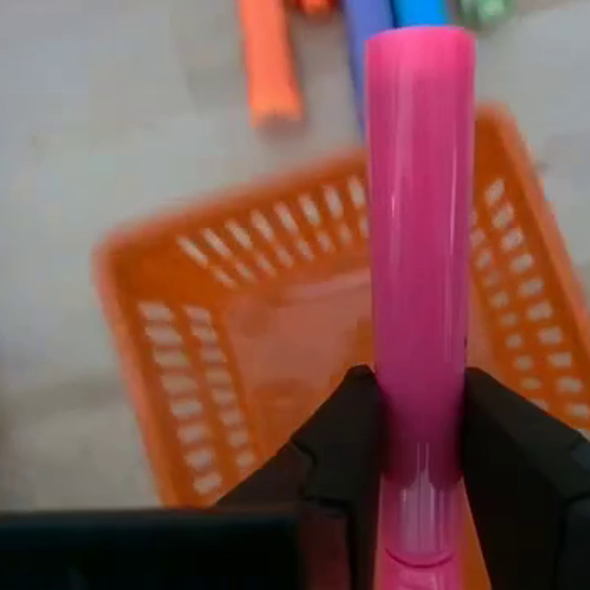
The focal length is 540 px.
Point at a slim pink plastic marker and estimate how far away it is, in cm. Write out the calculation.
Position in the image: (421, 56)
Edges: (372, 297), (466, 297)
Span in pixels = 466 − 372 = 94 px
True span ≈ 1.5 cm
Depth = focal length × true span ÷ span in pixels = 540 × 1.5 ÷ 94 = 8.6 cm
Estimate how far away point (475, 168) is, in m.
0.148
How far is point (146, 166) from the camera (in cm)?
20.3
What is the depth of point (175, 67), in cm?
20.7
